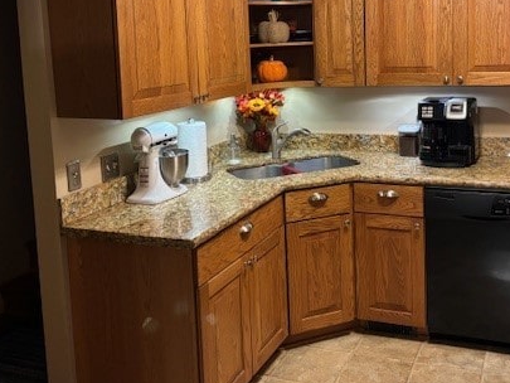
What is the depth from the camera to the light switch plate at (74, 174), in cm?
247.3
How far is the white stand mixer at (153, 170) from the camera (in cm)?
267.6
